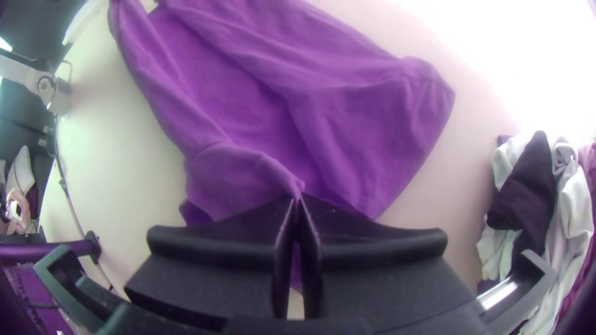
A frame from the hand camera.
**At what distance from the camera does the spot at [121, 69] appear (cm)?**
26.9 centimetres from the camera.

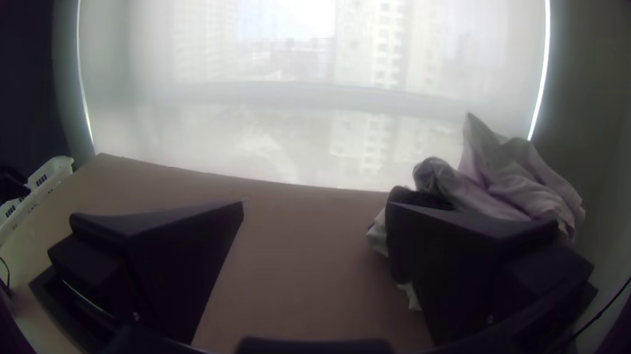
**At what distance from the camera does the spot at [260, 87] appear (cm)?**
62.4 centimetres from the camera.

